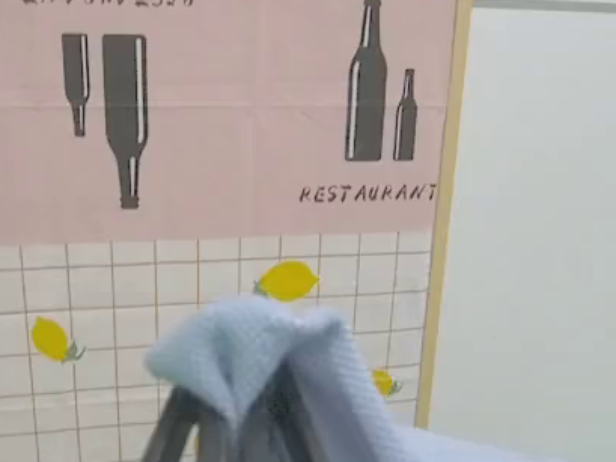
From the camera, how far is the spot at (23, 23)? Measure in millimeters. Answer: 748 mm.
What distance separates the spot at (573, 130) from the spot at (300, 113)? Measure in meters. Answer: 0.532 m.
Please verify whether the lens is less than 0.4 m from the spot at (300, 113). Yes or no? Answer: No.
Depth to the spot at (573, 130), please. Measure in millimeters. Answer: 1210 mm.
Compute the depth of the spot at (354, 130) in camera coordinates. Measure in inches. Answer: 35.3 in.
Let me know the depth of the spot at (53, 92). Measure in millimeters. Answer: 769 mm.
